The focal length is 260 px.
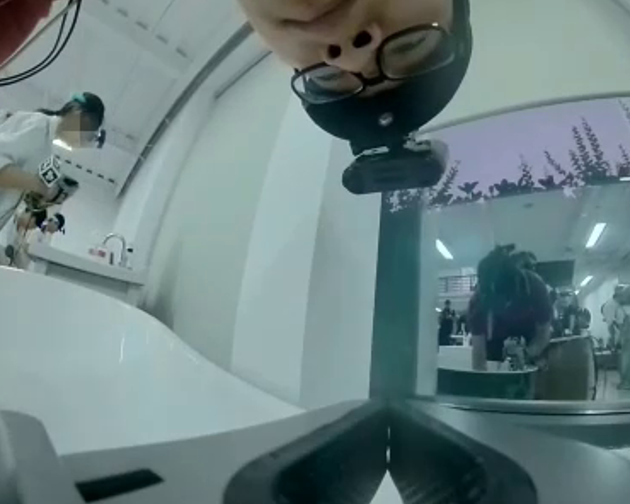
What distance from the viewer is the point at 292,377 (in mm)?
391

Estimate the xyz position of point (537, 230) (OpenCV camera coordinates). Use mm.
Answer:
(625, -75, 558)

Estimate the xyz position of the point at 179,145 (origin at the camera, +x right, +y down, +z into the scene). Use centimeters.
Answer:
(-105.0, -79.2, 192.0)

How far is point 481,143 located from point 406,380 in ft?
2.604

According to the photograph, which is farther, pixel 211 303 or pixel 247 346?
pixel 211 303

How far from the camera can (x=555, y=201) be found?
0.533 metres

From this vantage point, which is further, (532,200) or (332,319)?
(532,200)

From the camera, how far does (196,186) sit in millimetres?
1574

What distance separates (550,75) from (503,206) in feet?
1.321

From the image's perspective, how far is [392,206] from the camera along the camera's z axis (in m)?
0.838

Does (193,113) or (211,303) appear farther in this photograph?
(193,113)

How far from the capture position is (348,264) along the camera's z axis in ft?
1.659

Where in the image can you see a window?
(569,261)

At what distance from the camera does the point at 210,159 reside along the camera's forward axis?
1.594 m

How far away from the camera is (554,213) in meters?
0.532

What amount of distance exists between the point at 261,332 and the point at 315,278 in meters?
0.139

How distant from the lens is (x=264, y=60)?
1800 millimetres

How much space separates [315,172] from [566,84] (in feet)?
1.845
